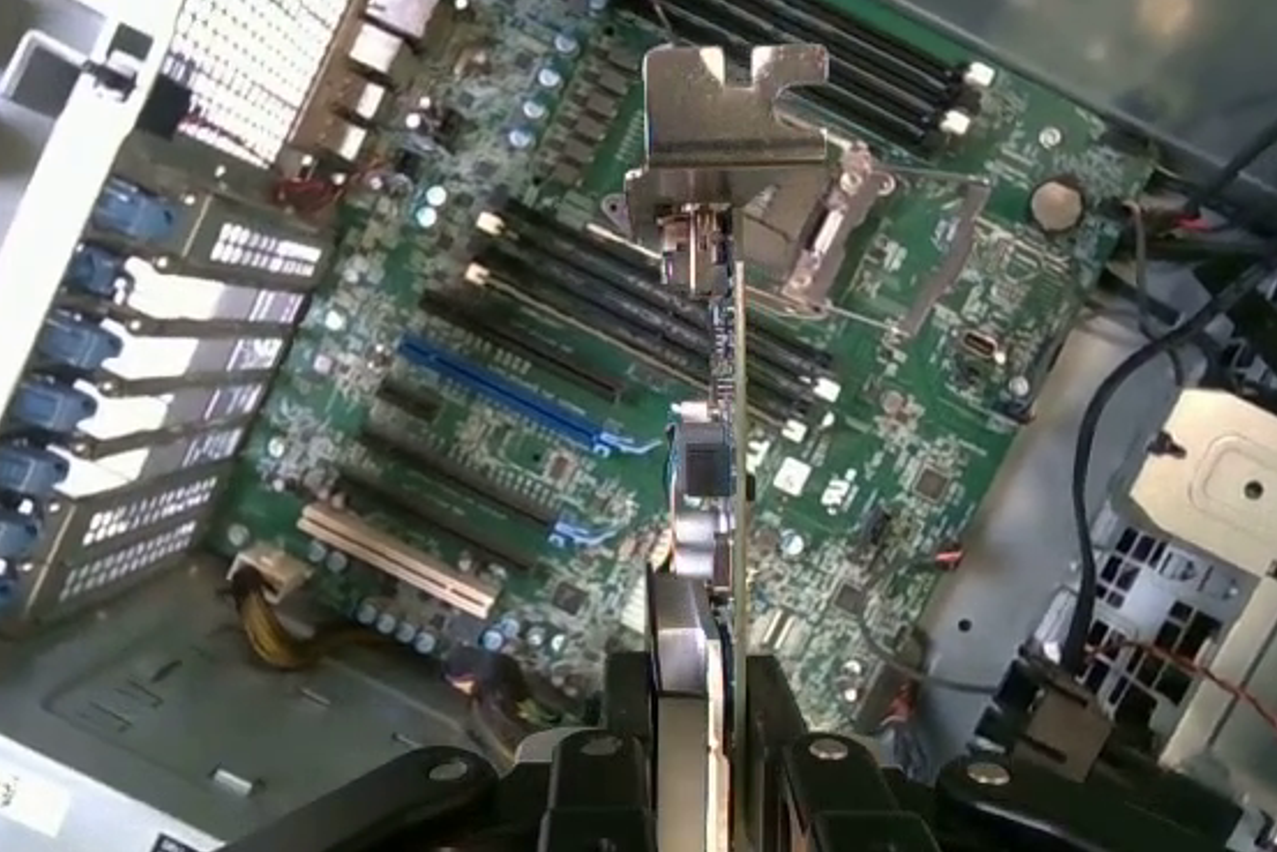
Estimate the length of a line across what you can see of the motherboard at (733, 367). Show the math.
True size ≈ 28.8 cm
Edges: (353, 185), (988, 490)
Size in pixels = sqrt((988 - 353)^2 + (490 - 185)^2) = 704 px
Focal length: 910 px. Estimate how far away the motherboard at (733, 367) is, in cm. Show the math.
Depth = focal length * true size / size in pixels = 910 * 28.8 / 704 = 37.2 cm
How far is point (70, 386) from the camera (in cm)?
26.6
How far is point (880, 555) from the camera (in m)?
0.374
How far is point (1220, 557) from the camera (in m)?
0.288
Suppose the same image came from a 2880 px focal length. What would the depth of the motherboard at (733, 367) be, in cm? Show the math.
Depth = focal length * true size / size in pixels = 2880 * 28.8 / 704 = 117.8 cm
